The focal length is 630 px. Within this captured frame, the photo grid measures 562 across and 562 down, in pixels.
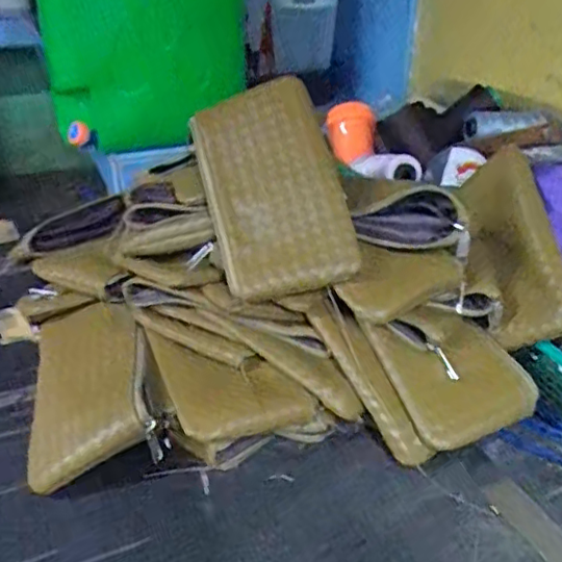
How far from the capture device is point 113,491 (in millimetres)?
510

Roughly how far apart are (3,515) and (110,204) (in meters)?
0.39

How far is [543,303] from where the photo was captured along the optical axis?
0.55 m

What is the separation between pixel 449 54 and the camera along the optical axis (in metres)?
1.13

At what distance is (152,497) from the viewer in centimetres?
50.4

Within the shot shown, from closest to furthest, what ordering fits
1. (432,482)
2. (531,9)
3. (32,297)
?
1. (432,482)
2. (32,297)
3. (531,9)

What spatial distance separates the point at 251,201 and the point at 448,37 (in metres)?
0.75

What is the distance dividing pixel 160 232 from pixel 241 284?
4.22 inches

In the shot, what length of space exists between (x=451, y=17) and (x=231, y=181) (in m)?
0.74

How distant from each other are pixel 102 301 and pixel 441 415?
1.102 feet

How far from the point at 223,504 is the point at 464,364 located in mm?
233

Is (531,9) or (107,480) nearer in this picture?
(107,480)

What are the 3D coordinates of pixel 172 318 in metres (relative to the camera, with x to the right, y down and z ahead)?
(-0.099, 0.034, 0.569)

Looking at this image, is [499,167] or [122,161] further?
[122,161]

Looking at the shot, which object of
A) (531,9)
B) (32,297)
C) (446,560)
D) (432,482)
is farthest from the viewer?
(531,9)

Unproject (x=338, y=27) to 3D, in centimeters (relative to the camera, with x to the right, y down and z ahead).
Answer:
(12.0, -52.8, 130.4)

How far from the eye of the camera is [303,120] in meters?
0.57

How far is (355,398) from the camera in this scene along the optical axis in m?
0.53

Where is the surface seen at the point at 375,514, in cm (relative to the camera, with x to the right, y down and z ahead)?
(7.4, 18.2, 49.1)

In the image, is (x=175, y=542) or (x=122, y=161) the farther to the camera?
(x=122, y=161)

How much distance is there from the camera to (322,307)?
54.7cm

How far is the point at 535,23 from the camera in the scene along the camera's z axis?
1.08 m

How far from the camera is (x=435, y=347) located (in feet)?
1.79
